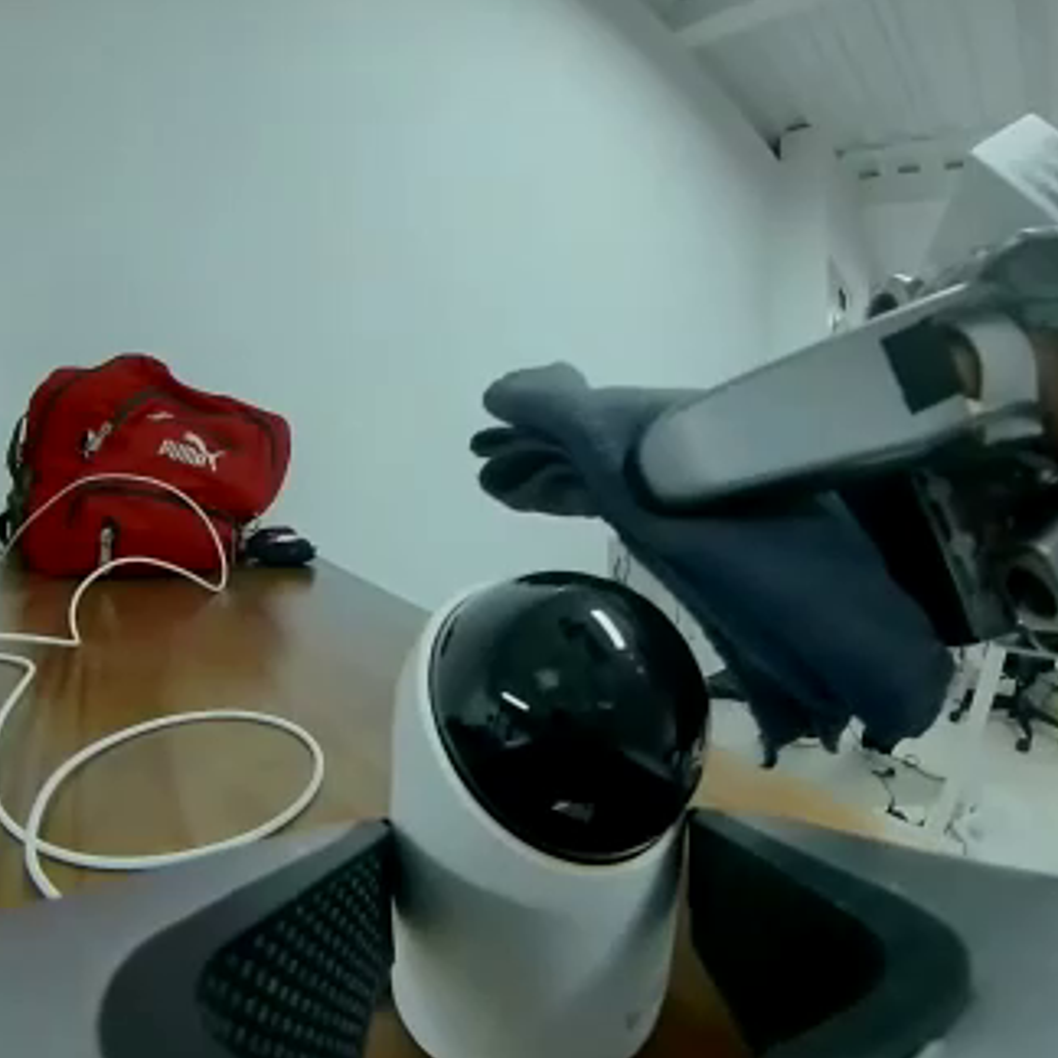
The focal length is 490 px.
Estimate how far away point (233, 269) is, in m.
0.693
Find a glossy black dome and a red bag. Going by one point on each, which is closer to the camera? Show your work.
Glossy black dome: pixel (566, 690), depth ≈ 7.5 cm
Red bag: pixel (109, 422), depth ≈ 48.5 cm
Depths: 7.5 < 48.5
Closer: glossy black dome
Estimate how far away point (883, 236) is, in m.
2.391
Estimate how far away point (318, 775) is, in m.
0.207
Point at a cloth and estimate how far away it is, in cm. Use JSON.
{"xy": [791, 592], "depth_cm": 10.0}
